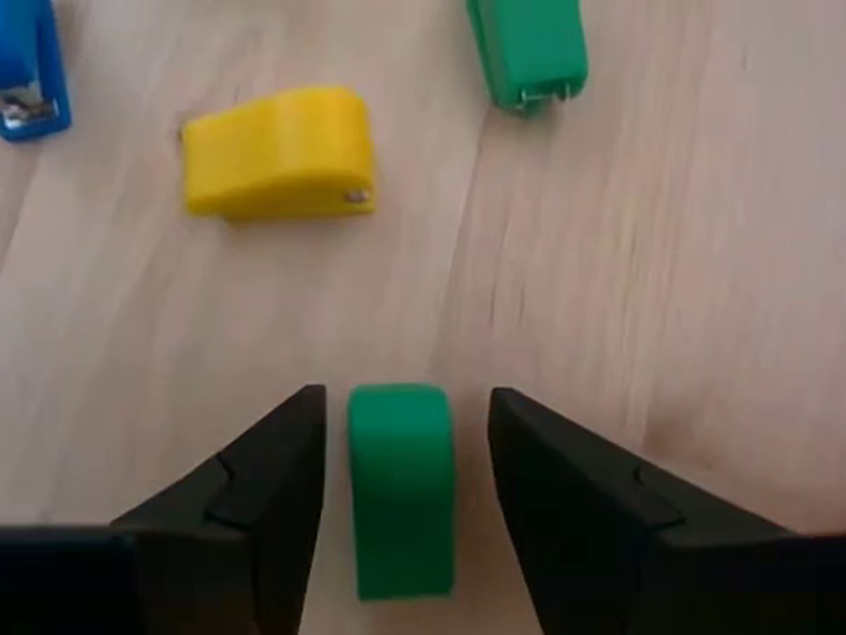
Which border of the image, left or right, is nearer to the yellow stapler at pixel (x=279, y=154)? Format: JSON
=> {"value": "left"}
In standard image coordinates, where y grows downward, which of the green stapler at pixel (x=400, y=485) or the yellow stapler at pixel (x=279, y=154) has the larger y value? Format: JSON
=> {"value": "the green stapler"}
